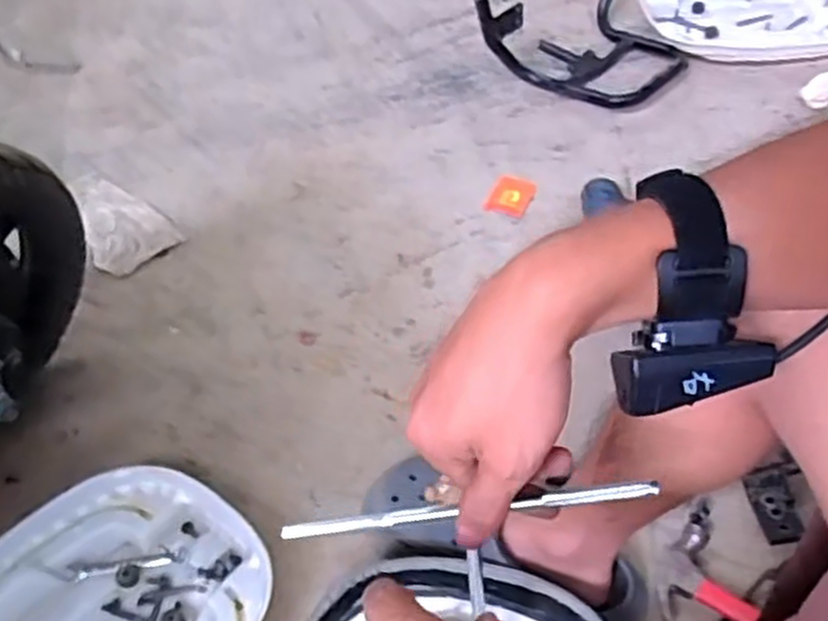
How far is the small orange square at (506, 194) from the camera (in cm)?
105.3
